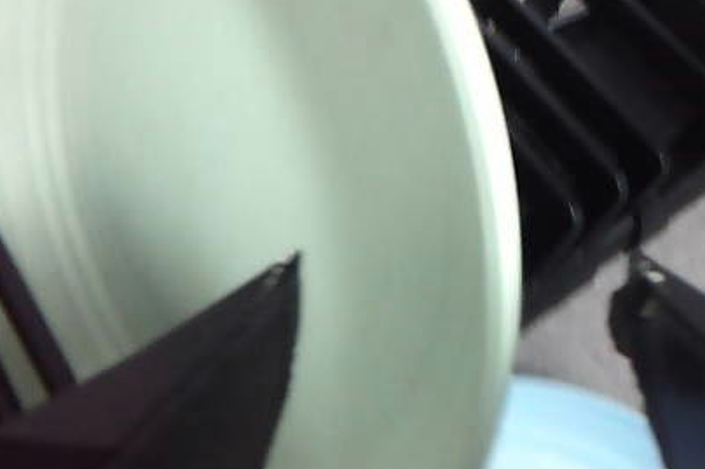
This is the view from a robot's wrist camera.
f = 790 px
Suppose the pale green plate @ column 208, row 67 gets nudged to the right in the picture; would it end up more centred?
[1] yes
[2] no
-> 1
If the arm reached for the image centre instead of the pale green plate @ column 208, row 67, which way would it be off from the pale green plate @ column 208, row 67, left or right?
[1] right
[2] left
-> 1
